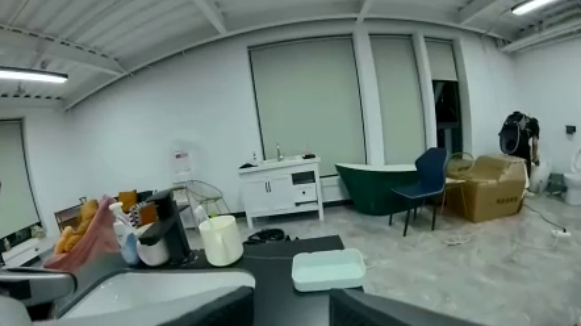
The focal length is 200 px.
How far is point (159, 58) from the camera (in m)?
2.394
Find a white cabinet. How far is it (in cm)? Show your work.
Pixel: (284, 188)
Edges: (241, 194), (321, 185)
Size in the image = sqrt((321 - 241)^2 + (194 - 185)^2) = 81 px
Real size: about 100.3 cm
Depth = focal length * real size / size in the image = 200 * 100.3 / 81 = 247.7 cm
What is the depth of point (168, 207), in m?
0.408
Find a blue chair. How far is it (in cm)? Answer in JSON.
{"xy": [423, 183], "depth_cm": 187.4}
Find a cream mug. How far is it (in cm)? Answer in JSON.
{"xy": [221, 241], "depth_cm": 38.3}
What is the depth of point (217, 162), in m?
2.842
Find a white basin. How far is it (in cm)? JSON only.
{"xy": [154, 296], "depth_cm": 33.7}
